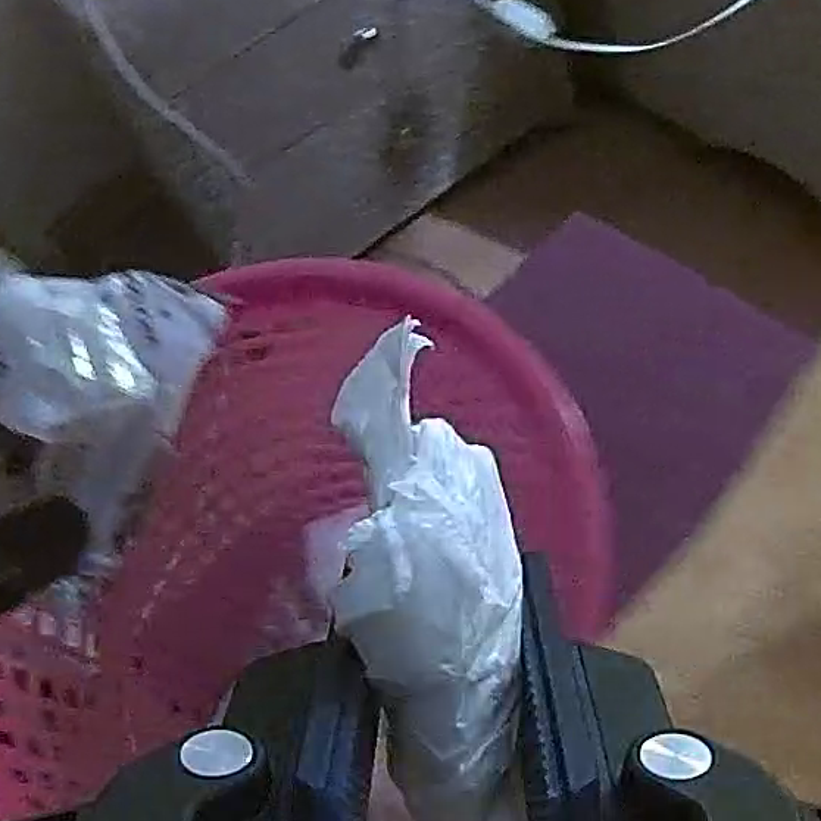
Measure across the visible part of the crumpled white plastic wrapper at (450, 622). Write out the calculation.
Real size ≈ 2.2 cm
Edges: (334, 628), (523, 619)
Size in pixels = √((523 − 334)² + (628 − 619)²) = 189 px
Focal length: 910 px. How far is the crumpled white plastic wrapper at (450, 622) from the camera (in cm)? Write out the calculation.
Depth = focal length × real size / size in pixels = 910 × 2.2 / 189 = 10.6 cm
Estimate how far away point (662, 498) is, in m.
0.41
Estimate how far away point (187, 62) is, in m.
0.73
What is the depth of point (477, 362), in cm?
26.0
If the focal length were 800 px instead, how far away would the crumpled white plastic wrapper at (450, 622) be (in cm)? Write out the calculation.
Depth = focal length × real size / size in pixels = 800 × 2.2 / 189 = 9.3 cm
